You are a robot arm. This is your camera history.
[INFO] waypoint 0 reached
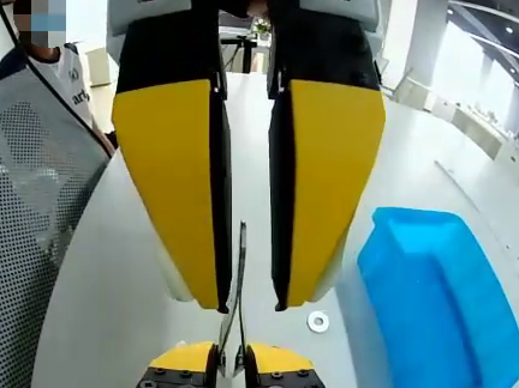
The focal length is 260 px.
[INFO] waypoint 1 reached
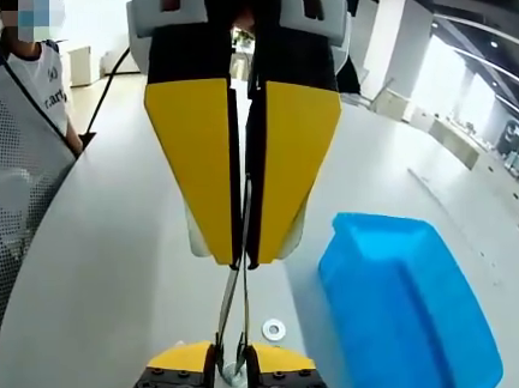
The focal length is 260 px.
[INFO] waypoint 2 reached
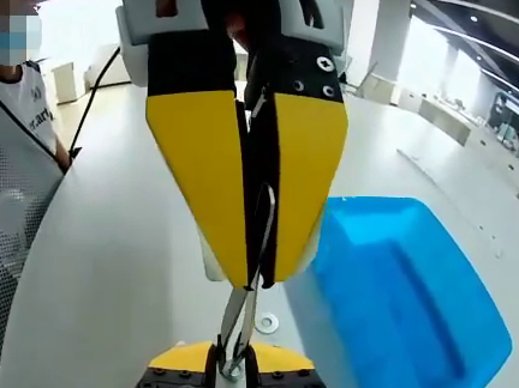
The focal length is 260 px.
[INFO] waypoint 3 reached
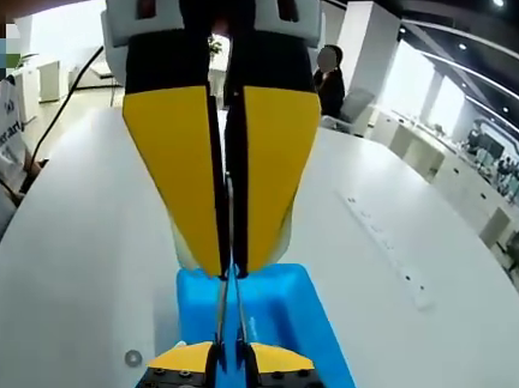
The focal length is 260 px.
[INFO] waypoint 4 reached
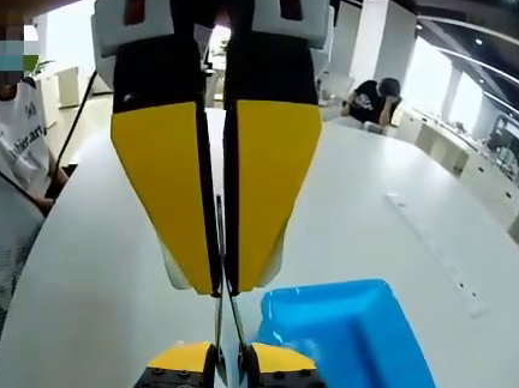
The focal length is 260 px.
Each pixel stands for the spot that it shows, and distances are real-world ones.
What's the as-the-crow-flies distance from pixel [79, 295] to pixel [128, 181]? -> 0.207m
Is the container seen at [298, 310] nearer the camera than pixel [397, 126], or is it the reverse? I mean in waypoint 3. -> The container seen at [298, 310]
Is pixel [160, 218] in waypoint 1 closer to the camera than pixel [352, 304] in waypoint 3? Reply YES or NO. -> YES
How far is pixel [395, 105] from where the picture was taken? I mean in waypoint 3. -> 4.017m
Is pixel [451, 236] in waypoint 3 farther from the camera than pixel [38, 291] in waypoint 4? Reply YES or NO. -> YES
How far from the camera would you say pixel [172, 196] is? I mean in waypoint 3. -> 0.055m
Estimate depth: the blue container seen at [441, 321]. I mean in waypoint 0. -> 0.158m
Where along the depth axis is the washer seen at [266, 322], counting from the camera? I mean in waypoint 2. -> 0.149m
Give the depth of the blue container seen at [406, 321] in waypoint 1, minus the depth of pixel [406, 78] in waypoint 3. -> -3.619m
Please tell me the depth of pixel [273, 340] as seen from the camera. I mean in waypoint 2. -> 0.139m
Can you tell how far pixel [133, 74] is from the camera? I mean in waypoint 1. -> 3.738m
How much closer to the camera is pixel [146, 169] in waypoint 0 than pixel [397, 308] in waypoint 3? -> 0.245m
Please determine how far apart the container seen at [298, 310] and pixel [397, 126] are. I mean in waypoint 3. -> 3.091m
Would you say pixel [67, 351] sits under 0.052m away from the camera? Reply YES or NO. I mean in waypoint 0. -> NO
